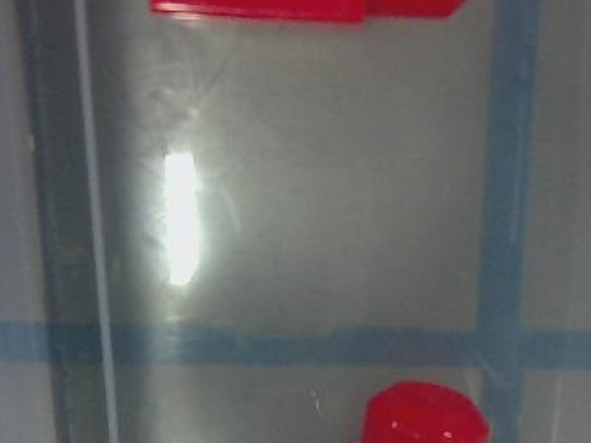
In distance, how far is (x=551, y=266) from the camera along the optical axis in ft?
0.607

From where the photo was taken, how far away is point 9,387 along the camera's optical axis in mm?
176

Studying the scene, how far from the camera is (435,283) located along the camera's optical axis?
186mm

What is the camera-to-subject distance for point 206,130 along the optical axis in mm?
182

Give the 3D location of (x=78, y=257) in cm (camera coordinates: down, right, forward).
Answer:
(0.8, -5.0, 18.8)

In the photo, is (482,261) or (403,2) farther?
(482,261)

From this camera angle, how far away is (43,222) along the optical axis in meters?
0.186

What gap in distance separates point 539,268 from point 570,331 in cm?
1.7

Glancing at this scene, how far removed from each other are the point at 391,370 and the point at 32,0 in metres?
0.113

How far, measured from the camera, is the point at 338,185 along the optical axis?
0.183 metres

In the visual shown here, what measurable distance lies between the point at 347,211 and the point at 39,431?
0.288 ft

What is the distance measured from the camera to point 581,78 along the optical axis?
0.178 m

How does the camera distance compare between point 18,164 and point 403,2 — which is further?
point 18,164

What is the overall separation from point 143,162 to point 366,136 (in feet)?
0.163

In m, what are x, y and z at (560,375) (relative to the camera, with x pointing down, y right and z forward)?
(0.036, 0.063, 0.189)

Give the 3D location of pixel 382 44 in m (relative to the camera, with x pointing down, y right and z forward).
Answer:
(-0.038, 0.019, 0.178)

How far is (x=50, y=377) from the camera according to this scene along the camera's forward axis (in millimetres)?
192

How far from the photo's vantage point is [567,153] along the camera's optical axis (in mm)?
181

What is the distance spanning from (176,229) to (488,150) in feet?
0.236

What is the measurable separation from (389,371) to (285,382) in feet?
0.081

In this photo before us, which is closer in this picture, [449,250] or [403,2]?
[403,2]
